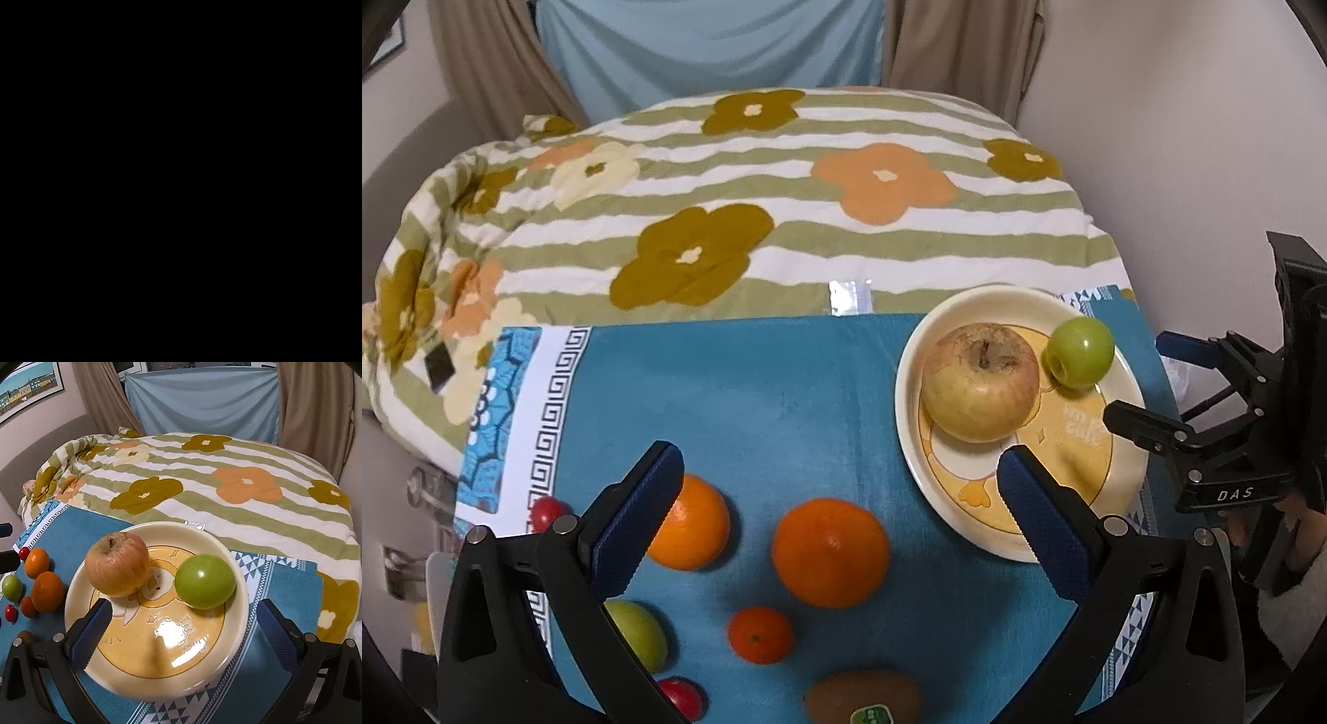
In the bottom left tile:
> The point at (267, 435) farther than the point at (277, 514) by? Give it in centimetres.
52.4
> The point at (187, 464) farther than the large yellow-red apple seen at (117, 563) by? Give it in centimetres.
60.1
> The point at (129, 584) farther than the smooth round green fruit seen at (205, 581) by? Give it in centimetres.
2.2
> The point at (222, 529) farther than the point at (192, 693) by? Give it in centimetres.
37.8
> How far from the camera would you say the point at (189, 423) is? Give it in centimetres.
120.7
